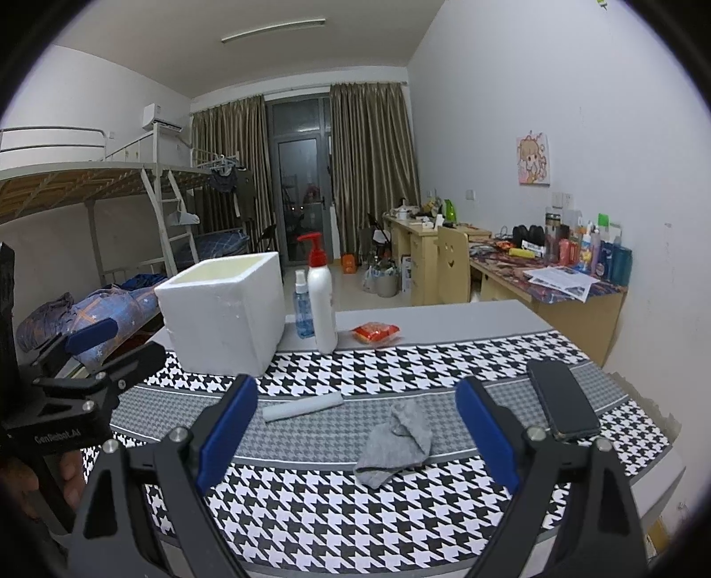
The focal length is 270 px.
> Work out which of the grey sock located at (398, 438) and the roll located at (302, 407) is closer to the camera.
The grey sock.
> Work out which of the black phone located at (562, 405) and the spot at (278, 499) is closer to the camera.
The spot at (278, 499).
> Work out which of the spot at (285, 380) and the spot at (466, 125) is closer to the camera.
The spot at (285, 380).
> Work out which of the spot at (551, 180) and the spot at (503, 352) is closer to the camera.
The spot at (503, 352).
> Work out which of the spot at (312, 162) and the spot at (322, 389) is closer to the camera.
The spot at (322, 389).
> need distance the roll located at (302, 407) to the black phone located at (562, 405)
Approx. 14 in.
> Straight-line distance, the spot at (278, 499) to the grey sock located at (398, 438)?
Approx. 6 in.
> Find the distance between the spot at (312, 162) and the spot at (503, 352).
Approx. 156 in.
